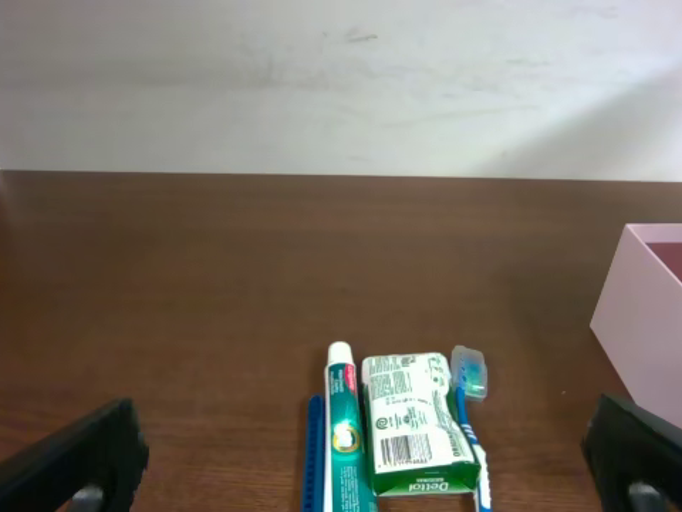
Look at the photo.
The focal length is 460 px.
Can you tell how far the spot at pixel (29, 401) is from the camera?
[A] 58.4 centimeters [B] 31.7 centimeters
[B]
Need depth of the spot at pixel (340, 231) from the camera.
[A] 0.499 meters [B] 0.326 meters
[A]
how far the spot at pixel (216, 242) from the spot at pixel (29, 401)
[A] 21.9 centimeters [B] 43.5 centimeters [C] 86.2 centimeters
[A]
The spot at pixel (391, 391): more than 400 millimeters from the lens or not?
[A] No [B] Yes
[A]
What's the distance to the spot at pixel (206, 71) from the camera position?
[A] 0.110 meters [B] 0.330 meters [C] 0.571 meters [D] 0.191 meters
[C]
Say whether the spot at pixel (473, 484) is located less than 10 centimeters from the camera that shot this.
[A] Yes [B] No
[B]
